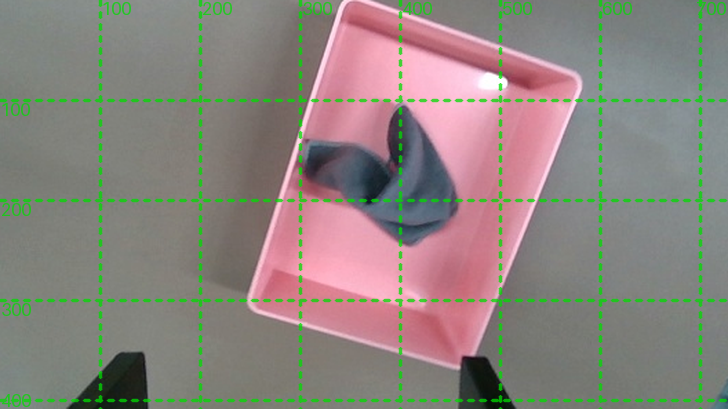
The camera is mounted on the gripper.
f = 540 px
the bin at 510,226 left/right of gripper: right
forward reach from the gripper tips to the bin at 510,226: 38.1 cm
